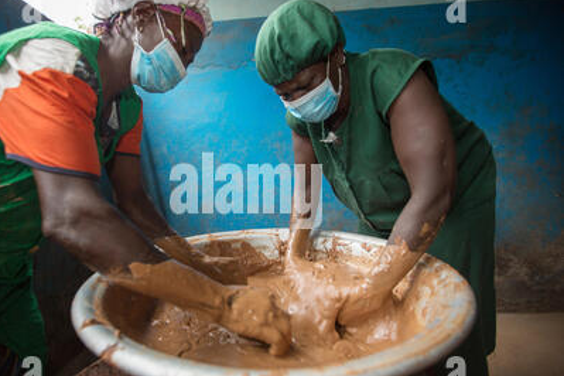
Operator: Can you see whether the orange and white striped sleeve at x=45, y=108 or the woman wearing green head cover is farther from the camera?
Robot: the woman wearing green head cover
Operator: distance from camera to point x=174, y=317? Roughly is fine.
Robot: around 0.88 meters
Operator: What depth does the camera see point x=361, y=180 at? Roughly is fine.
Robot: around 1.02 meters
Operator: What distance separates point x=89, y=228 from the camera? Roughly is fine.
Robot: around 0.62 meters
